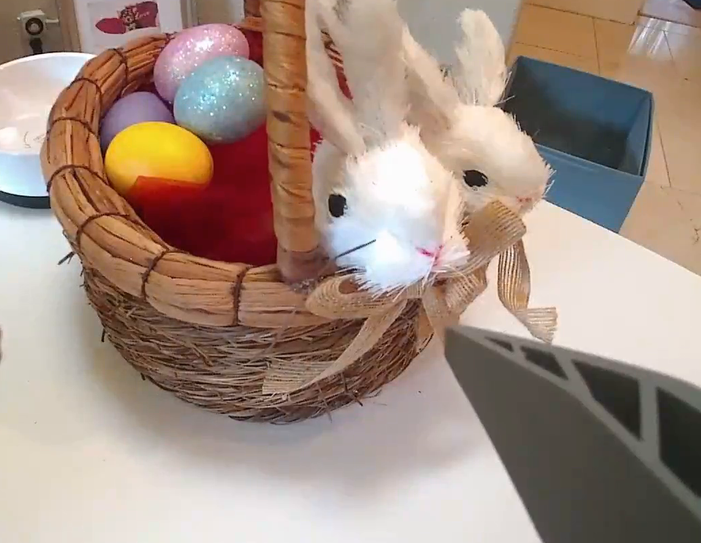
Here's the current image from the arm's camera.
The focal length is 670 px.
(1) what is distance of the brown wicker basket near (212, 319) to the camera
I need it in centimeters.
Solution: 25.3 cm from the camera.
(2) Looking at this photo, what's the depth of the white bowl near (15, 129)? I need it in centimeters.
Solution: 46.7 cm, roughly.
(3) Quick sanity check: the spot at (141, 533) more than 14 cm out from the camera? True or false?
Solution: True.
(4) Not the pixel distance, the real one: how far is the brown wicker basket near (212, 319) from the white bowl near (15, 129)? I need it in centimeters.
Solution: Just about 32.2 cm.
